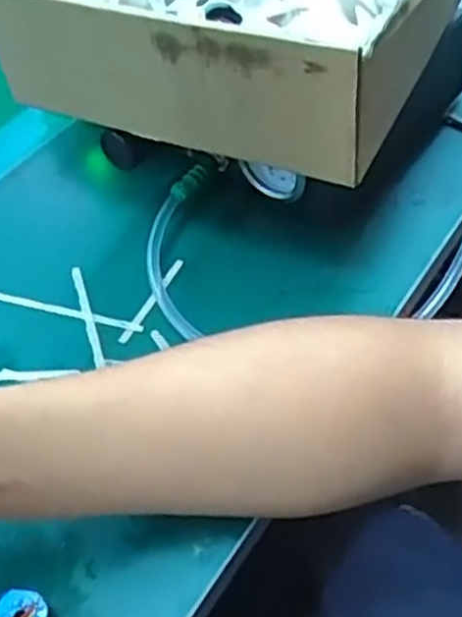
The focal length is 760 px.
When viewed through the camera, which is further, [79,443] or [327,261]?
[327,261]

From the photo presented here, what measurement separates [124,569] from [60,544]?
0.088ft

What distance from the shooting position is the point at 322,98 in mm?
302

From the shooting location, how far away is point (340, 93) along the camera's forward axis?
0.975ft

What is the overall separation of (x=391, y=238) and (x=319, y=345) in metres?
0.144

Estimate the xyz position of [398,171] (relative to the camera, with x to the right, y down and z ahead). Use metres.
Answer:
(0.095, -0.078, 0.426)

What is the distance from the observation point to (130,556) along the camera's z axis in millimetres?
304

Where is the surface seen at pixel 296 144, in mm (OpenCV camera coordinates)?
(29, -71, 326)

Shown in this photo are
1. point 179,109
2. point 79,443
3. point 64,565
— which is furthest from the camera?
point 179,109

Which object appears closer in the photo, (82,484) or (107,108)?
(82,484)

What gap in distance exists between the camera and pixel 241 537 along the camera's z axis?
0.989 feet

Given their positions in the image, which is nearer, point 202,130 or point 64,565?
point 64,565

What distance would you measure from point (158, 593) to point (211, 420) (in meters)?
0.074

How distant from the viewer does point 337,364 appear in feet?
0.900

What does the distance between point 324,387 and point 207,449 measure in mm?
47

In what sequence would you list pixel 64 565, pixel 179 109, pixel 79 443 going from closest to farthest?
1. pixel 79 443
2. pixel 64 565
3. pixel 179 109

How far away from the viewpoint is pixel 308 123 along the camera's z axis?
31.5 cm

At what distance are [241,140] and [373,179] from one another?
4.28 inches

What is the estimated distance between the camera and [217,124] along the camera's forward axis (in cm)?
33.6

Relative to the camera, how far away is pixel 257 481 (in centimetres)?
28.0

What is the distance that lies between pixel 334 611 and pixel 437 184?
248 mm

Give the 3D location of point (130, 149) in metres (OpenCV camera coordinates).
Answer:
(-0.053, -0.083, 0.396)

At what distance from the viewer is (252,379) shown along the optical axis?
27.3cm
